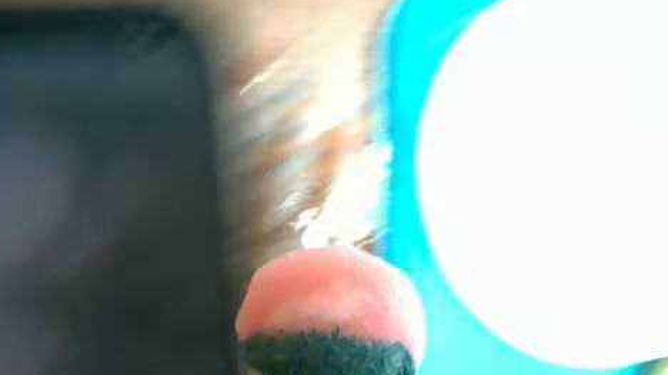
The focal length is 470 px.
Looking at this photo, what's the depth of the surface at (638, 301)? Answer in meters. I'd say 0.224 meters.
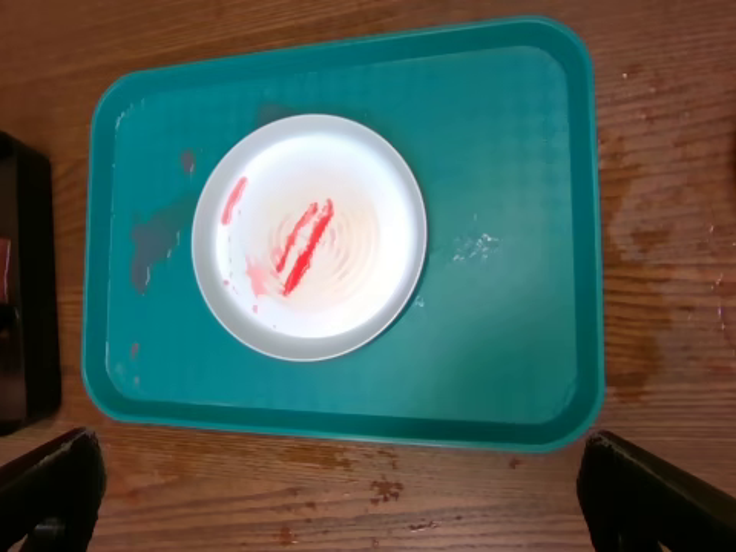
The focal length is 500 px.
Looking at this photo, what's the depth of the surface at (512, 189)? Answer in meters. I'd say 0.362 meters.
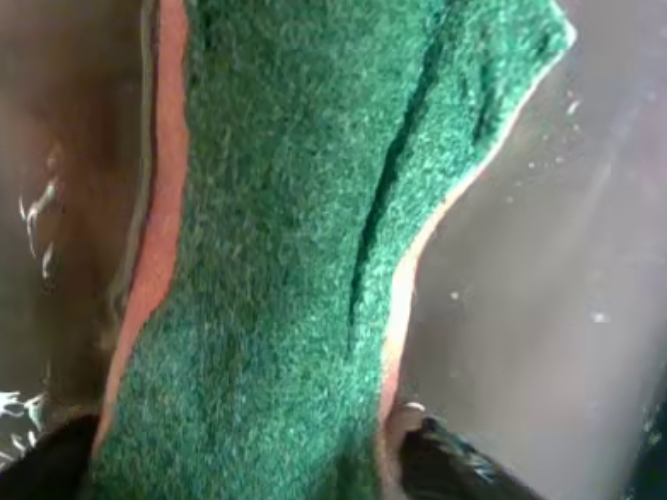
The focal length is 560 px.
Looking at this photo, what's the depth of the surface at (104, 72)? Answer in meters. I'd say 0.078 meters.
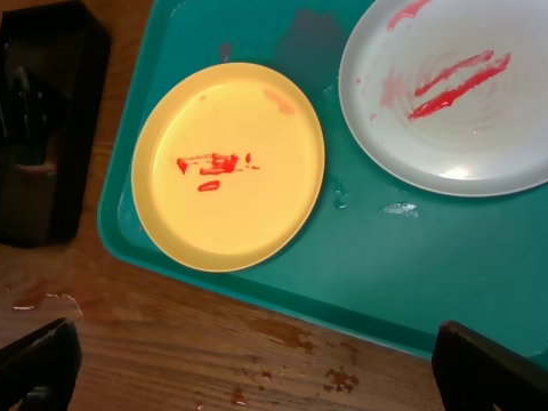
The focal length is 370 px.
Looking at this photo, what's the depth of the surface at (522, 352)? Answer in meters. I'd say 0.257 meters.
